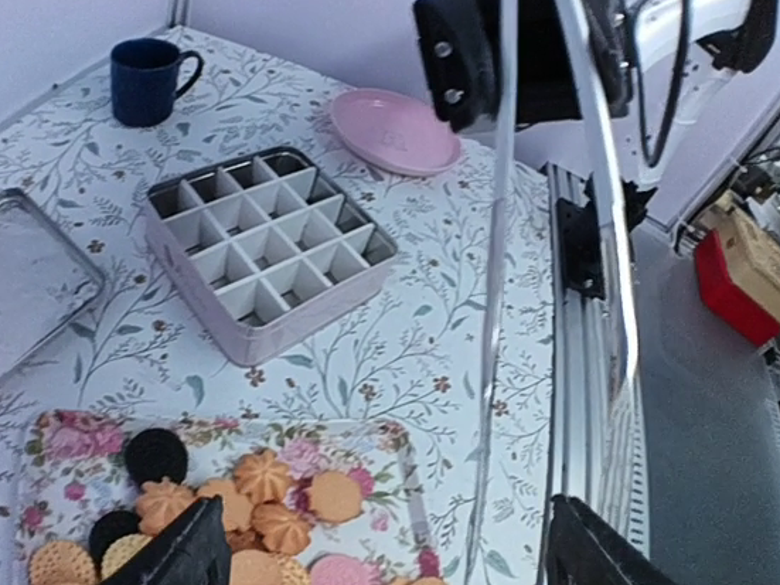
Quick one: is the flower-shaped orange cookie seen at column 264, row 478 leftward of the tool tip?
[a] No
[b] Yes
[b]
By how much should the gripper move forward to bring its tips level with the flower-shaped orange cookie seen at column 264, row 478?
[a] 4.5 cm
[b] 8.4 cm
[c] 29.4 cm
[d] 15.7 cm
[d]
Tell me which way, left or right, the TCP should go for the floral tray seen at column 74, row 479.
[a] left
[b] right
[a]
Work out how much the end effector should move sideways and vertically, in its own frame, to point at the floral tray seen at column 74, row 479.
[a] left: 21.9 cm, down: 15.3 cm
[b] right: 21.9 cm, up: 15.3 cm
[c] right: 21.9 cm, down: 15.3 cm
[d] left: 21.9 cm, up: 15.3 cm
[a]
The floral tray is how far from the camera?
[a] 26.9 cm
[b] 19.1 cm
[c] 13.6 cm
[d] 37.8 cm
[a]
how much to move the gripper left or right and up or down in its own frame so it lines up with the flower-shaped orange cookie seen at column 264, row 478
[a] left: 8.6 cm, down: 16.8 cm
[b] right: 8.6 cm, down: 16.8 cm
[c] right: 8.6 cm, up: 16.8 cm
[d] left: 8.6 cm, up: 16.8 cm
[a]
